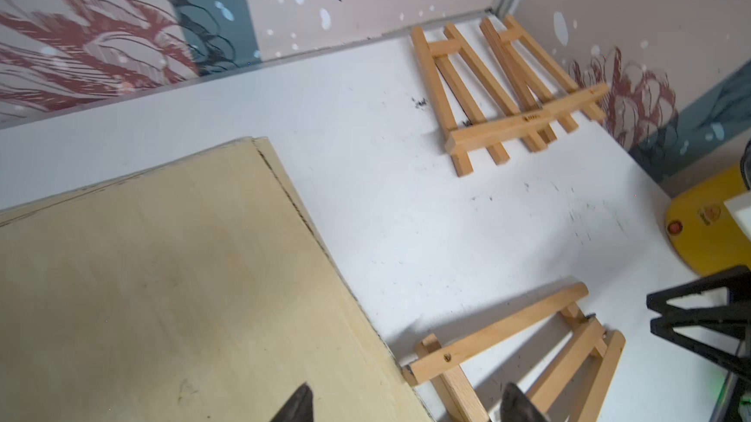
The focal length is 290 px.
Relative to the gripper, the plywood sheet at column 175, row 304 is on the left.
The along-axis distance from the fingertips to the plywood sheet at column 175, row 304 works out to 0.137 m.
The easel at column 438, row 368 is located 0.190 m from the end effector's fingertips.
